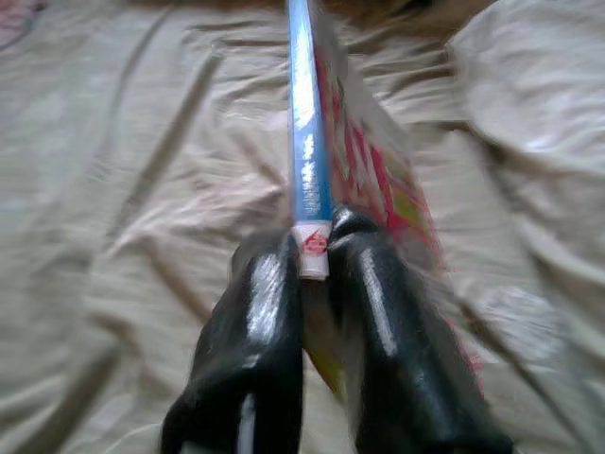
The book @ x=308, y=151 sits 11.1 cm from the camera.
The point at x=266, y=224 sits 37.3 cm from the camera.
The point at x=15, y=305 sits 34.3 cm from the camera.
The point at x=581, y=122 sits 29.5 cm from the camera.
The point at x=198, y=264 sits 34.6 cm from the camera.
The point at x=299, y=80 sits 13.0 cm from the camera.
